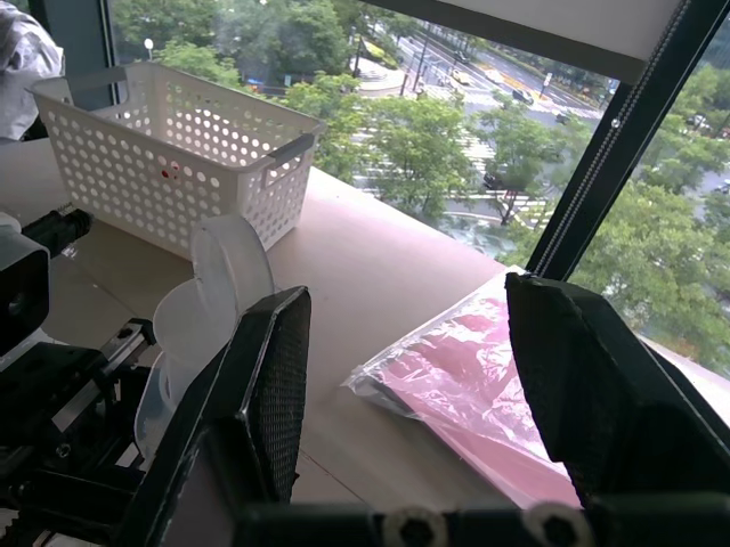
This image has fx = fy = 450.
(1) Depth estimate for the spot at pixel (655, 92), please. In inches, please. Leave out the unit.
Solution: 20.7
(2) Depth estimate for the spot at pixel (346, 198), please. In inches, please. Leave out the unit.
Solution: 27.3
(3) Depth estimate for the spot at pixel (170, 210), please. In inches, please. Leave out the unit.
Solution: 18.0
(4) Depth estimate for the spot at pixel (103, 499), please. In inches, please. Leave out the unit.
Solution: 6.2
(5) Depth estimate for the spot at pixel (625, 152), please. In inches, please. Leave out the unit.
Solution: 22.8
